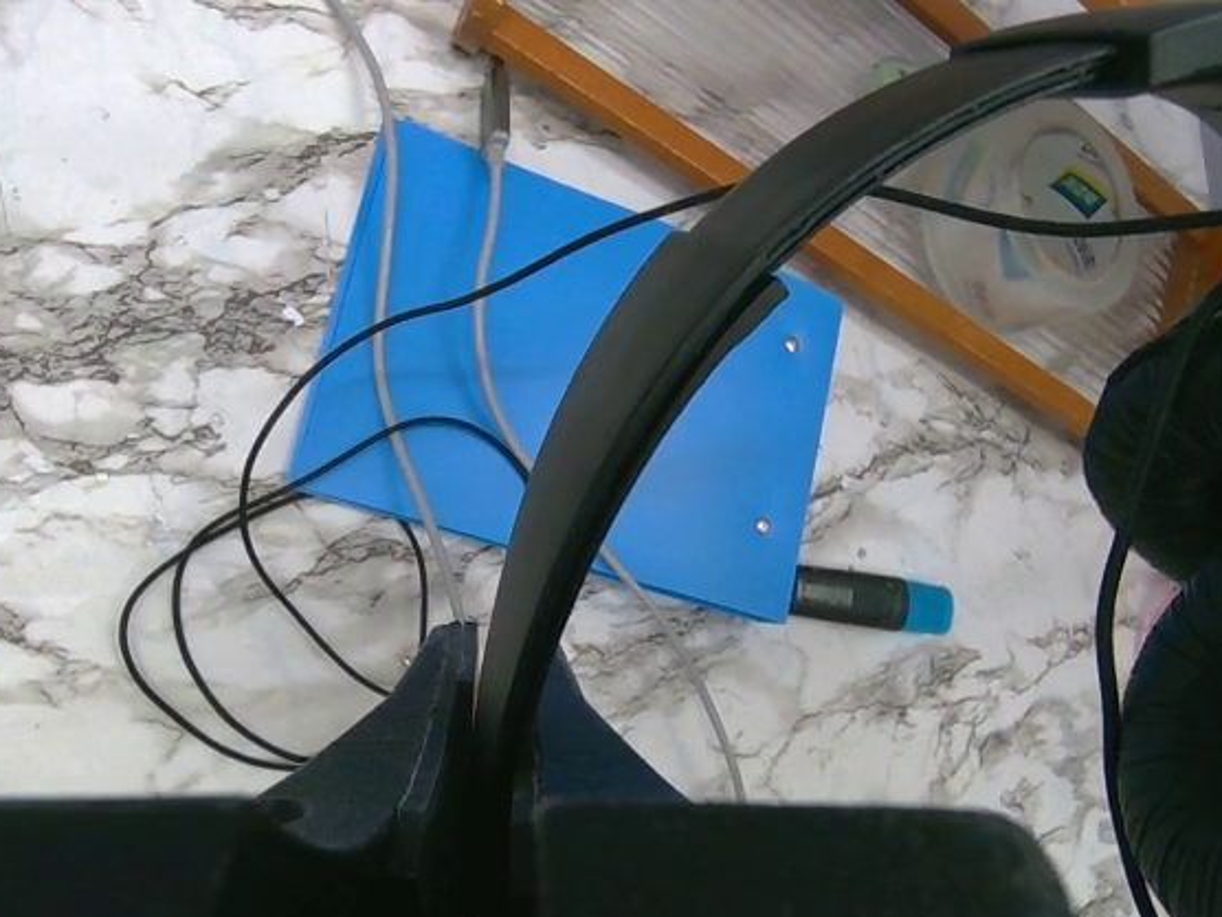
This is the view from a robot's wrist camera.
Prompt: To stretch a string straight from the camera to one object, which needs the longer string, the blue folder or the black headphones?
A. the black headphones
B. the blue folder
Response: B. the blue folder

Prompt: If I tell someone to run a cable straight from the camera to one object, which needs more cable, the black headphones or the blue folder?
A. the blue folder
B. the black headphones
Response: A. the blue folder

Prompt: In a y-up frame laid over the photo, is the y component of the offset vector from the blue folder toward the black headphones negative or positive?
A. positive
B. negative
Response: A. positive

